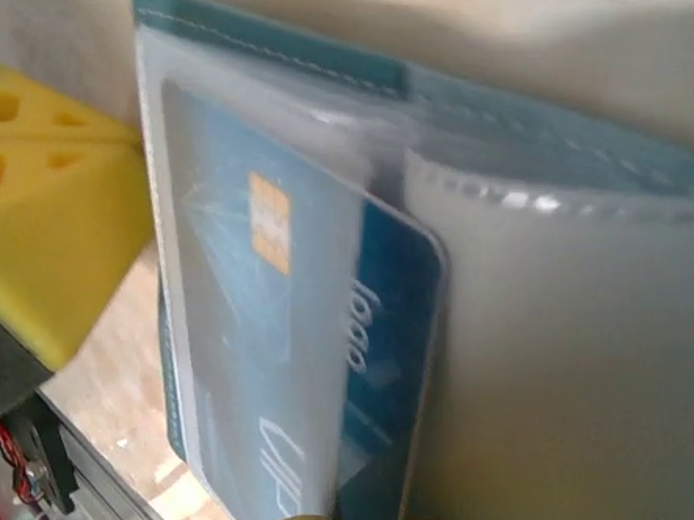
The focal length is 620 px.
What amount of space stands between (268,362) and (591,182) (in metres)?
0.055

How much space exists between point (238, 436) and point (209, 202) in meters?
0.044

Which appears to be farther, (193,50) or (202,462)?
(202,462)

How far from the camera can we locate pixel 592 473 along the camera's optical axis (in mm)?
61

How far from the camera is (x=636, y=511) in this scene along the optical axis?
59mm

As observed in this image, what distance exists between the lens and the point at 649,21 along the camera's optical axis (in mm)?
52

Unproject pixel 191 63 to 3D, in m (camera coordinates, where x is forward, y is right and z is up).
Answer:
(0.085, -0.021, 0.026)

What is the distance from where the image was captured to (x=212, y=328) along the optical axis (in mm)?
104

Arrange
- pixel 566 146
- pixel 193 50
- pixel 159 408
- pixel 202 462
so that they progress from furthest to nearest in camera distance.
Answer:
pixel 159 408 > pixel 202 462 > pixel 193 50 > pixel 566 146

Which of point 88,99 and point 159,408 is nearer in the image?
point 88,99

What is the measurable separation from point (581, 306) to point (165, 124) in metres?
0.066

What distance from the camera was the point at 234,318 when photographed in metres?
0.096

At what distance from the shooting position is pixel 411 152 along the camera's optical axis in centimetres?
6.2

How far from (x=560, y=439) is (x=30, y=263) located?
83 mm

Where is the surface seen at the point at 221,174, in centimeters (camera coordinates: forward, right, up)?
(8.6, -1.7, 1.2)

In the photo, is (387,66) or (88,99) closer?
(387,66)

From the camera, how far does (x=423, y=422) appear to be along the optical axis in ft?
0.246

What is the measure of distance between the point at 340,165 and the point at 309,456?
1.80 inches

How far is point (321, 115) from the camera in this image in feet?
0.228

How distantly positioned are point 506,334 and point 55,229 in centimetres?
7.5

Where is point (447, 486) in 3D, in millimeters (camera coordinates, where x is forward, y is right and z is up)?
(77, 13, -29)

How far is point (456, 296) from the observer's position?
0.206 feet

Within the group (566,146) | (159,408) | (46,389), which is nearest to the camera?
(566,146)
